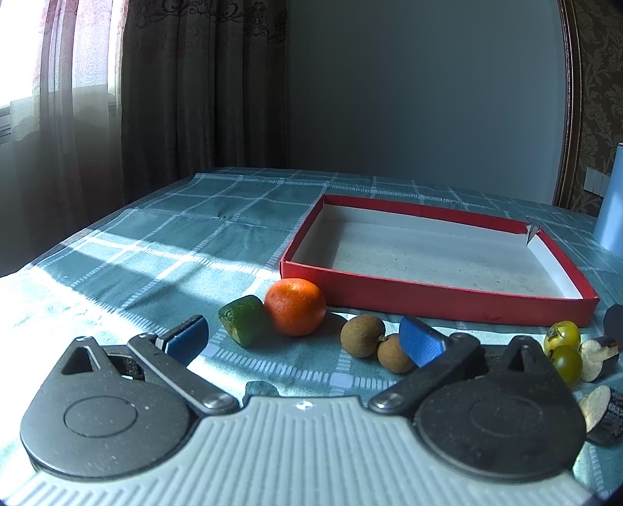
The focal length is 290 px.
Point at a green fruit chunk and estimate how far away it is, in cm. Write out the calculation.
Position in the image: (245, 318)
Edges: (234, 300), (258, 338)
Span in the image = sqrt((258 - 234)^2 + (338 - 300)^2) = 45 px
Actual span: about 3.0 cm
Distance from the camera = focal length * actual span / span in the image = 290 * 3.0 / 45 = 19.3 cm
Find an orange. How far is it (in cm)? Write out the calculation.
Position in the image: (295, 303)
Edges: (283, 278), (310, 333)
Span in the image = sqrt((310 - 283)^2 + (333 - 278)^2) = 61 px
Actual span: about 4.3 cm
Distance from the camera = focal length * actual span / span in the image = 290 * 4.3 / 61 = 20.4 cm
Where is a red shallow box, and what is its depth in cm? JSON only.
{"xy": [370, 253], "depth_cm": 30.7}
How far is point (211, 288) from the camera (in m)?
0.246
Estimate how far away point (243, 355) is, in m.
0.179
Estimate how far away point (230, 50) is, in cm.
84.4
